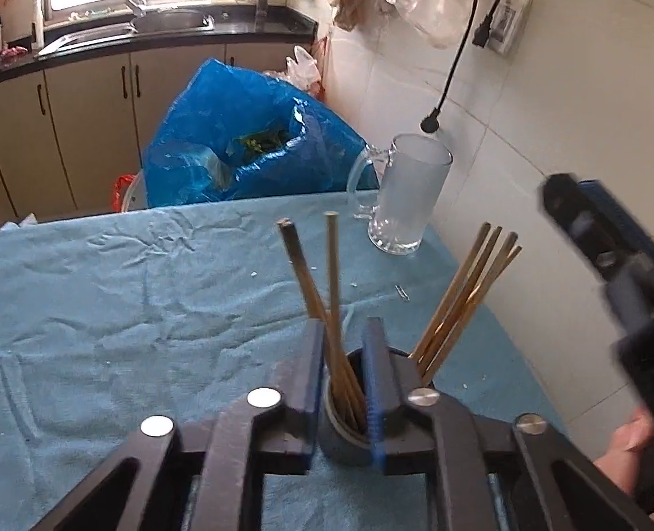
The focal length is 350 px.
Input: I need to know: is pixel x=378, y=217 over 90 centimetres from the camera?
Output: no
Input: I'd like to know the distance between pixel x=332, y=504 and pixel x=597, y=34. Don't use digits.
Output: sixty-one centimetres
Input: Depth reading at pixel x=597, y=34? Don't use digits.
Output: twenty-eight centimetres
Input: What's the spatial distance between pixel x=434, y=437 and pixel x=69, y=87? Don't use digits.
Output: one hundred forty-eight centimetres
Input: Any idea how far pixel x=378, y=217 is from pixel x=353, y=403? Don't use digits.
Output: twenty-nine centimetres
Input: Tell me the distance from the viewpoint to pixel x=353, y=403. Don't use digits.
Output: twenty-four centimetres
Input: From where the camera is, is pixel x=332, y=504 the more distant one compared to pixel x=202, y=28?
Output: no
